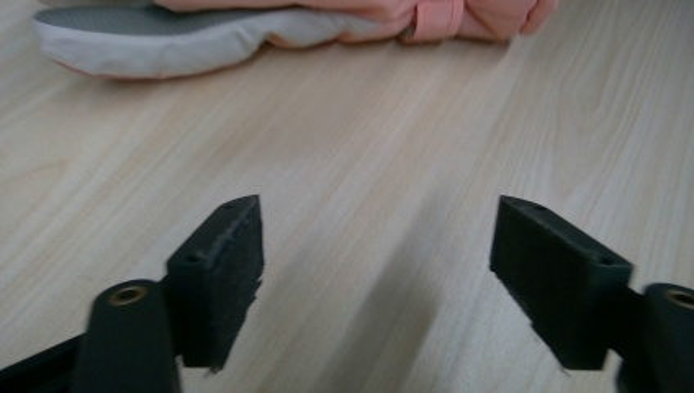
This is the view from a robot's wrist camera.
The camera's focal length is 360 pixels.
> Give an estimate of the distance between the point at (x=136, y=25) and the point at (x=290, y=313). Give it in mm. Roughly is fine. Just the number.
111
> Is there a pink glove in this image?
yep
